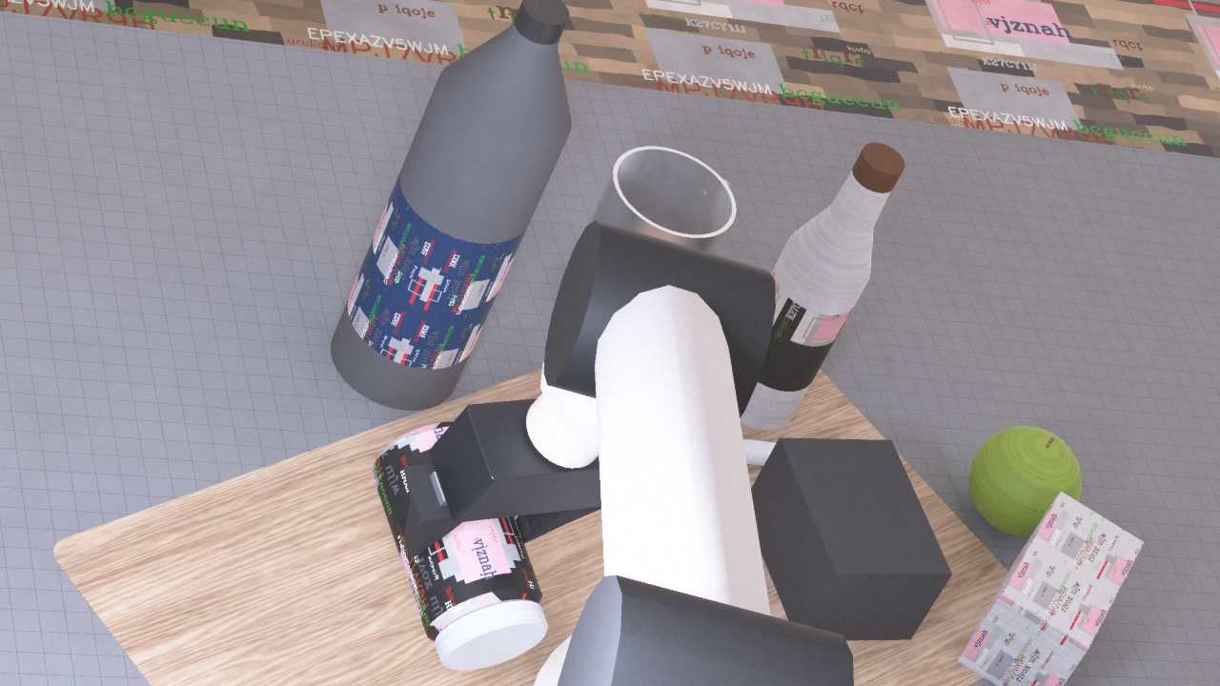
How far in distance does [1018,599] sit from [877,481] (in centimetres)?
12.1

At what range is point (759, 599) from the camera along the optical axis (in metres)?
1.272

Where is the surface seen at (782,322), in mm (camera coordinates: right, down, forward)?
(115, -14, 2111)

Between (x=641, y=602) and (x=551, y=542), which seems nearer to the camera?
(x=641, y=602)

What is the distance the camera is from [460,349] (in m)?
2.042

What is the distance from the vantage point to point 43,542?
6.165 feet

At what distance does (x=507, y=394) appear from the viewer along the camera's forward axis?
211.0 cm

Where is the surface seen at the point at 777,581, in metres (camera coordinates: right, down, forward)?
(0.110, 0.156, 2.065)

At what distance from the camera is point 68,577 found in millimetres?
1867

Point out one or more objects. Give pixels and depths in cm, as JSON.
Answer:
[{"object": "bottle", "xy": [821, 286], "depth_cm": 208.2}, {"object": "jar", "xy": [463, 571], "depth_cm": 175.0}]

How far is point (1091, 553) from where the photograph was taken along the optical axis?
2091 mm

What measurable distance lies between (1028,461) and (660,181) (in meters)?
0.320

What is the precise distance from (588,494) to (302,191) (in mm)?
534

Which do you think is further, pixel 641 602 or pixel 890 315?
pixel 890 315

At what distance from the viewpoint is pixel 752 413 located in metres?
2.162

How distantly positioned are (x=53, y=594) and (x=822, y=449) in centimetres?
52.2

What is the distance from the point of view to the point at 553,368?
1.602m
